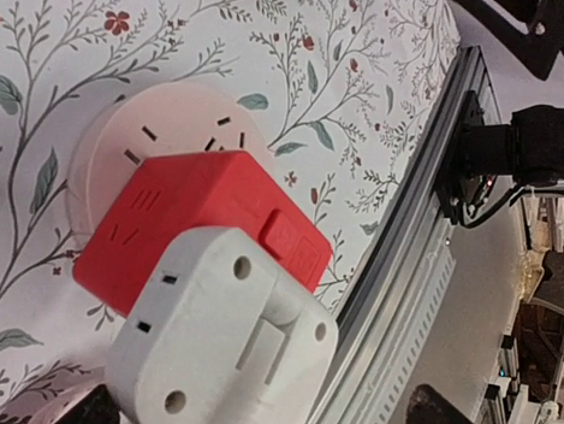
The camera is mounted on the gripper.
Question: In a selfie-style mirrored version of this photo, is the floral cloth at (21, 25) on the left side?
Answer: no

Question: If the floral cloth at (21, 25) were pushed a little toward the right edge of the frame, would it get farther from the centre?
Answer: no

